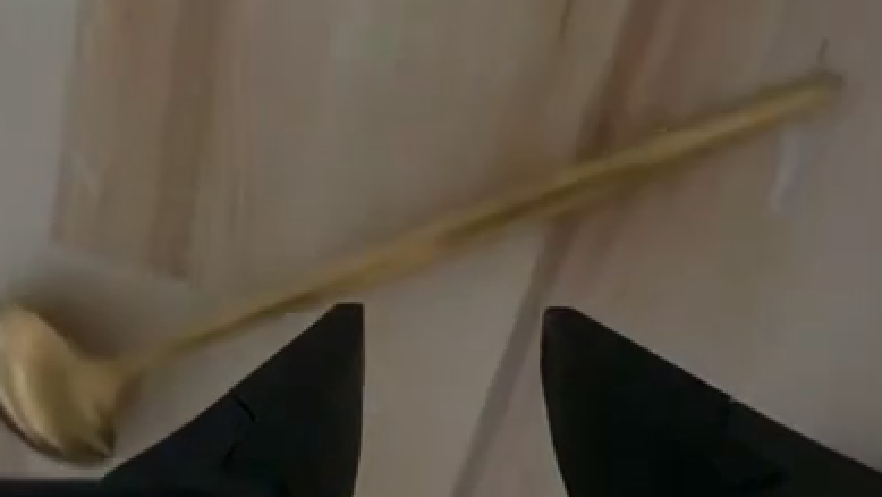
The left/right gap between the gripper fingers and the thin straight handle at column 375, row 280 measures 15 mm to the left.
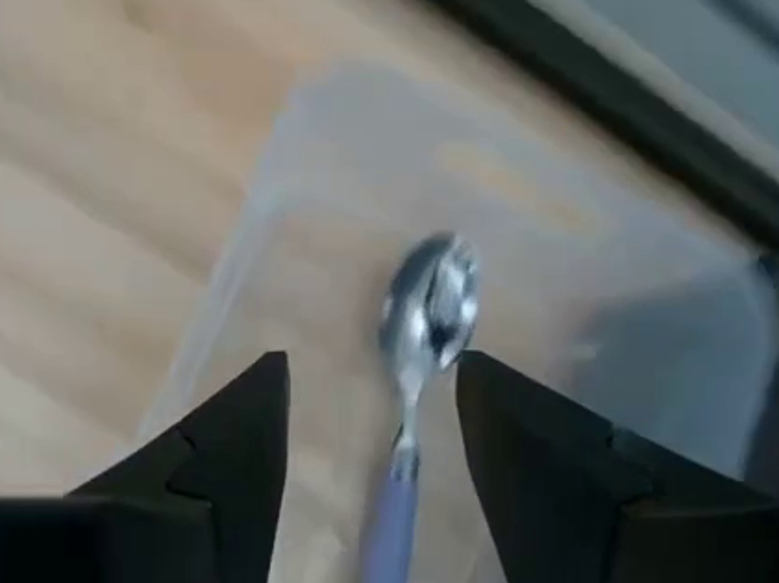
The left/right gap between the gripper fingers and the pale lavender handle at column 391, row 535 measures 12 mm to the right.
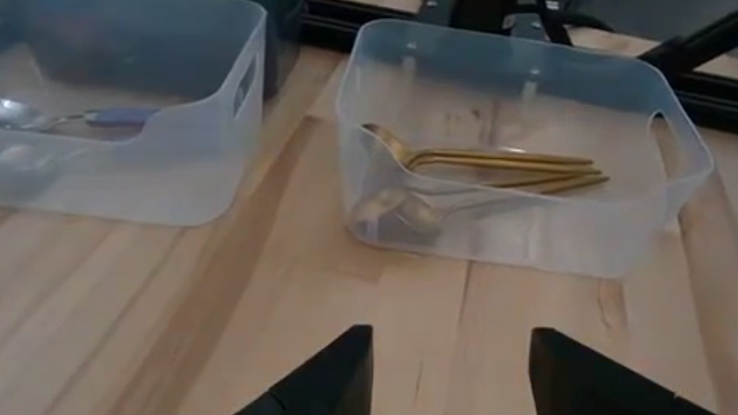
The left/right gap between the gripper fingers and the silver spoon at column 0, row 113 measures 261 mm to the left.
